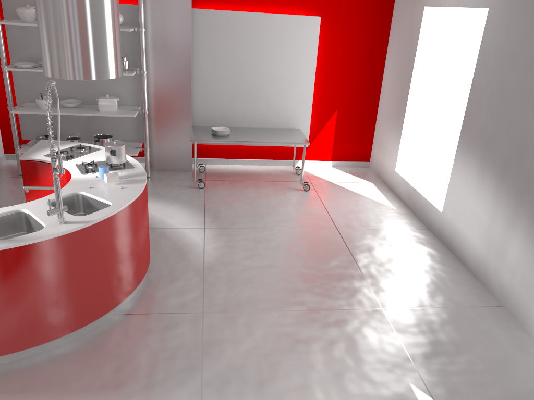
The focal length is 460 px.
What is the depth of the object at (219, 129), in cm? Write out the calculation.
Edges: (211, 127), (229, 130)
True size ≈ 25.0 cm
Size in pixels = √((229 - 211)² + (130 - 127)²) = 18 px
Depth = focal length · true size / size in pixels = 460 · 25.0 / 18 = 638.9 cm
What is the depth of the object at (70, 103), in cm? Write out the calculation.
Edges: (59, 102), (81, 102)
True size ≈ 28.5 cm
Size in pixels = 81 - 59 = 22 px
Depth = focal length · true size / size in pixels = 460 · 28.5 / 22 = 595.9 cm
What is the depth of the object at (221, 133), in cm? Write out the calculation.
Edges: (211, 132), (229, 134)
True size ≈ 24.3 cm
Size in pixels = √((229 - 211)² + (134 - 132)²) = 18 px
Depth = focal length · true size / size in pixels = 460 · 24.3 / 18 = 621.0 cm
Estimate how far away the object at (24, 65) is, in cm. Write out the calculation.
Edges: (14, 65), (37, 65)
True size ≈ 27.6 cm
Size in pixels = 37 - 14 = 23 px
Depth = focal length · true size / size in pixels = 460 · 27.6 / 23 = 552.0 cm
